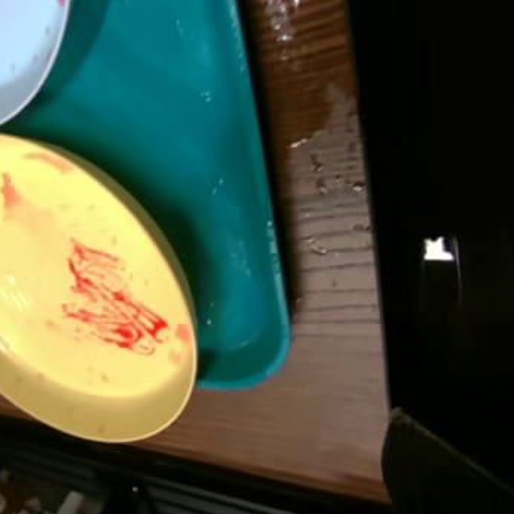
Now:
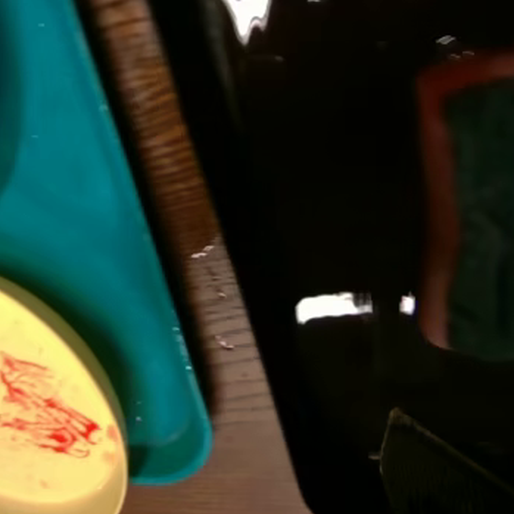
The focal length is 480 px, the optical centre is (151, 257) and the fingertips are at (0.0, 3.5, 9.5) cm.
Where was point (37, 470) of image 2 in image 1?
[99, 363]
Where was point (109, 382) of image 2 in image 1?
[186, 279]
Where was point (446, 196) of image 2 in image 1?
out of view
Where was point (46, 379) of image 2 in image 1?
[116, 270]
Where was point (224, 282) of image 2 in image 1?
[328, 174]
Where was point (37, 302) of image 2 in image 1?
[118, 188]
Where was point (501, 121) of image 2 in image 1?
out of view
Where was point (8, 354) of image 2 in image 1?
[78, 241]
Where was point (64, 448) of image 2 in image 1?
[128, 344]
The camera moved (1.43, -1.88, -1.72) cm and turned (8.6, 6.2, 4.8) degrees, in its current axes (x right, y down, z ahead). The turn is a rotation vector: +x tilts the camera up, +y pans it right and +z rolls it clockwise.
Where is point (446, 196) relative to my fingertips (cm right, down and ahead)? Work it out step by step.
Same point in image 1: out of view, so can't triangulate
Depth ≈ 15.7 cm
Right of the camera ≈ 9.8 cm
Down from the camera ≈ -2.0 cm
Offset = (right, down, depth) - fingertips = (9.8, -2.0, 15.7) - (0.0, 3.5, 9.5) = (9.8, -5.5, 6.2) cm
Between the fingers? no
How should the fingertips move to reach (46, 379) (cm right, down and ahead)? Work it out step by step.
Same point in image 1: (116, 270)
Lens distortion: small
Corrected for the turn = (116, 270) rotated by (-8.6, -6.2, -4.8) degrees = (66, 349)
Shift in y = 349 - 379 = -30 px
Pixels from centre = 349 - 257 = 92 px
Depth = (focal length · move down - pixels from centre · move ahead) / shift = (480 · (-1.88) - 92 · (-1.72)) / (-30) = (-902.4 - (-158.24)) / (-30) = -744.16 / (-30) = 24.8 cm
Right of the camera = (x - centre x) · depth / focal length = (46 - 151) · 24.8 / 480 = -5.4 cm
Down from the camera = (y - centre y) · depth / focal length = (379 - 257) · 24.8 / 480 = 6.3 cm
Offset = (right, down, depth) - fingertips = (-5.4, 6.3, 24.8) - (0.0, 3.5, 9.5) = (-5.4, 2.8, 15.3) cm
Between the fingers? no
